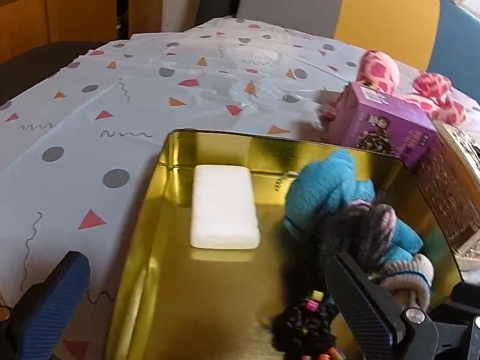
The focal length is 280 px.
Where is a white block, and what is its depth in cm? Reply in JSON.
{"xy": [224, 213], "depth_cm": 25.0}
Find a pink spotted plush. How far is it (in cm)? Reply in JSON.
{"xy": [380, 70], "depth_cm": 34.8}
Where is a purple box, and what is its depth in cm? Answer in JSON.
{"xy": [385, 125], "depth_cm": 27.5}
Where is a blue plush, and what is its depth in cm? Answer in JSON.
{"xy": [330, 185], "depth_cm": 22.7}
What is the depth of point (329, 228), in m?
0.208
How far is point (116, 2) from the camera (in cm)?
101.3
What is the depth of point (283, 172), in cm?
31.4
